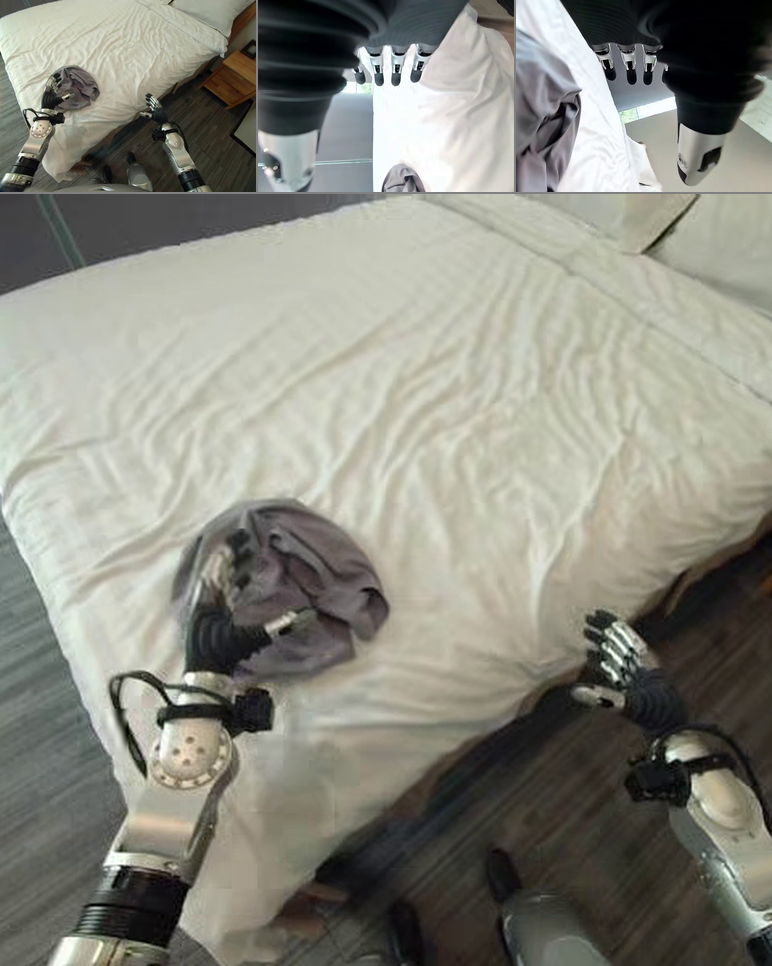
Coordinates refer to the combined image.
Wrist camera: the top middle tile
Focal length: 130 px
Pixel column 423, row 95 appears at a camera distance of 343 millimeters.
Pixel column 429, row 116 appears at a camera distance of 317 millimeters.
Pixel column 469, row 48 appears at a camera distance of 286 millimeters.
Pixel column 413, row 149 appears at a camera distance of 366 millimeters.
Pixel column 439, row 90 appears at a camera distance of 307 millimeters.
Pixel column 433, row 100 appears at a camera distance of 314 millimeters.
